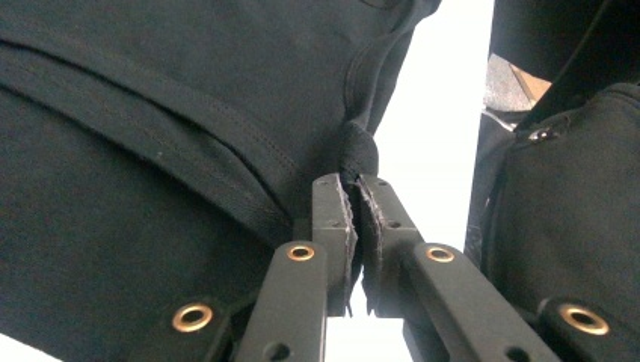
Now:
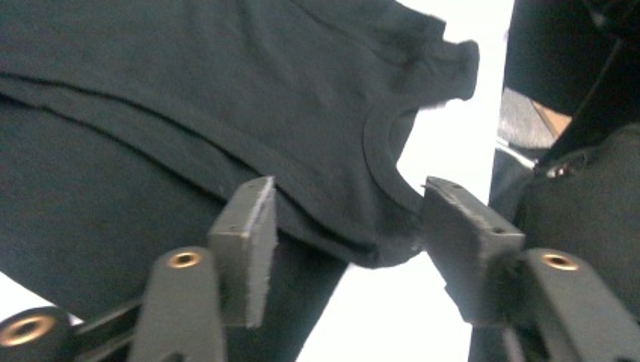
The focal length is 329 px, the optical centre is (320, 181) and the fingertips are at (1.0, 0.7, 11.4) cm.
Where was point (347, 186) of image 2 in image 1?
[322, 149]
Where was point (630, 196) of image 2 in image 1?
[612, 160]
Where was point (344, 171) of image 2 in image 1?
[320, 128]
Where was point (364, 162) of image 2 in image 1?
[345, 114]
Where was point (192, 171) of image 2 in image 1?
[130, 137]
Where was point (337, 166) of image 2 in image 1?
[311, 123]
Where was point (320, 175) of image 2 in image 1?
[290, 137]
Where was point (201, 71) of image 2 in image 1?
[145, 15]
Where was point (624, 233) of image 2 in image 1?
[604, 197]
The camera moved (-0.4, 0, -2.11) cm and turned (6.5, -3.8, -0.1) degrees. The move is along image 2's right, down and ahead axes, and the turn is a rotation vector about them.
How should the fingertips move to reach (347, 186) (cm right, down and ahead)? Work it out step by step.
In image 1: (322, 149)
Lens distortion: small
With the camera's turn undone = (322, 149) rotated by (-6.5, 3.8, 0.1) degrees = (344, 186)
Parallax in x = 344 − 347 = -3 px, too small to triangulate
Estimated depth ≈ 17.7 cm
Right of the camera = (x − centre x) × depth ÷ focal length = (347 − 320) × 17.7 ÷ 329 = 1.5 cm
Down from the camera = (y − centre y) × depth ÷ focal length = (186 − 181) × 17.7 ÷ 329 = 0.3 cm
From the fingertips = (right, down, depth) − fingertips = (1.5, 0.3, 17.7) − (1.0, 0.7, 11.4) = (0.5, -0.4, 6.3) cm
If I closed now, would that point be between the fingertips? no
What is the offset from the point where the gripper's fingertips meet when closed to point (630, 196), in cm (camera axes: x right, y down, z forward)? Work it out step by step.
In image 1: (612, 160)
Lens distortion: small
With the camera's turn undone = (612, 160) rotated by (-6.5, 3.8, 0.1) degrees = (653, 198)
Parallax in x = 653 − 630 = 23 px
Pixels from centre = 653 − 320 = 333 px
Depth = (focal length × move right − pixels from centre × move ahead) ÷ parallax = (329 × (-0.4) − 333 × (-2.11)) ÷ 23 = (-131.6 − (-702.63)) ÷ 23 = 571.03 ÷ 23 = 24.8 cm
Right of the camera ≈ 23.6 cm
Down from the camera ≈ 1.2 cm
From the fingertips = (right, down, depth) − fingertips = (23.6, 1.2, 24.8) − (1.0, 0.7, 11.4) = (22.6, 0.5, 13.4) cm
If I closed now, would that point be between the fingertips? no
